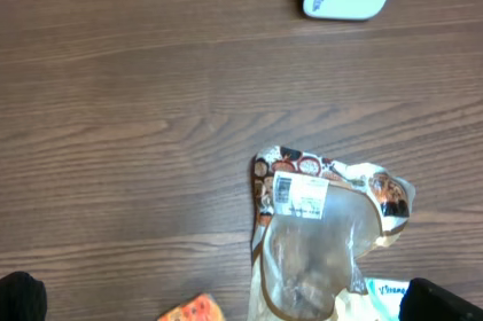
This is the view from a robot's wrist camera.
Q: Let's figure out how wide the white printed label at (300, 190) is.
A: Probably around 4.7 cm.
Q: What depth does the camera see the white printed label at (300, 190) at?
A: It's roughly 32.6 cm from the lens.
